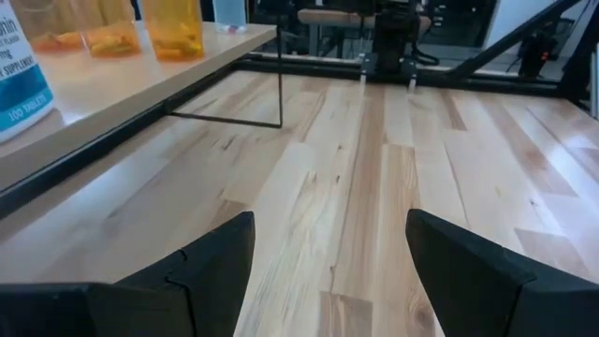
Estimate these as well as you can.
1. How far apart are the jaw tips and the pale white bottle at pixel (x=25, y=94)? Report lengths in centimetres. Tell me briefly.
Roughly 13.9cm.
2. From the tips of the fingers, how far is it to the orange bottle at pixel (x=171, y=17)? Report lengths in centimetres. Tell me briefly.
22.8cm.
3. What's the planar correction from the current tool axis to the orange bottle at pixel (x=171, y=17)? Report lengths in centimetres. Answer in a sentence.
Move 11.7cm left and 9.0cm up.
